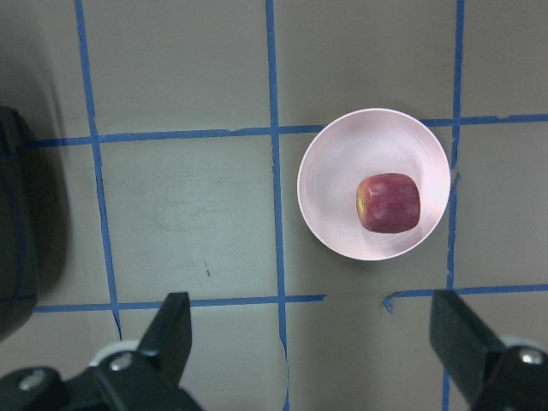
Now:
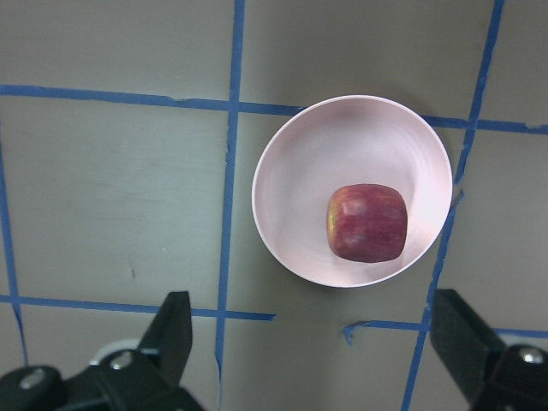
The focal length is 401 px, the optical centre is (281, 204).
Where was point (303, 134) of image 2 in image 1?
[330, 143]
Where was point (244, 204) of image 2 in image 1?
[290, 204]
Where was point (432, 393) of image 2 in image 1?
hidden
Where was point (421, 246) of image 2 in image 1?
[434, 219]
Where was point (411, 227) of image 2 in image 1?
[423, 205]
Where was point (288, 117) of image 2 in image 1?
[317, 133]
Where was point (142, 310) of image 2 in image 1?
[219, 303]
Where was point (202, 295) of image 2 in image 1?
[265, 285]
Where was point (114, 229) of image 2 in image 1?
[191, 237]
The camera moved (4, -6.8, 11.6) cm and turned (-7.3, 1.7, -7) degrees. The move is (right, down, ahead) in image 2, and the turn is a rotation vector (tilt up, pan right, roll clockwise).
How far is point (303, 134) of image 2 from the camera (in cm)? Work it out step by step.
In image 1: (330, 143)
Lens distortion: small
Without the rotation = (330, 143) rotated by (7.3, -1.7, 7) degrees = (330, 96)
Shift in y = 96 - 134 = -38 px
Pixels from centre = 96 - 204 = -108 px
Depth = (focal length * move down - pixels from centre * move ahead) / shift = (401 * (-6.8) - (-108) * 11.6) / (-38) = (-2726.8 - (-1252.8)) / (-38) = -1474 / (-38) = 38.8 cm
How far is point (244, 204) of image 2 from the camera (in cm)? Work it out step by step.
In image 1: (290, 204)
Lens distortion: small
Without the rotation = (290, 204) rotated by (7.3, -1.7, 7) degrees = (281, 153)
Shift in y = 153 - 204 = -51 px
Pixels from centre = 153 - 204 = -51 px
Depth = (focal length * move down - pixels from centre * move ahead) / shift = (401 * (-6.8) - (-51) * 11.6) / (-51) = (-2726.8 - (-591.6)) / (-51) = -2135.2 / (-51) = 41.9 cm
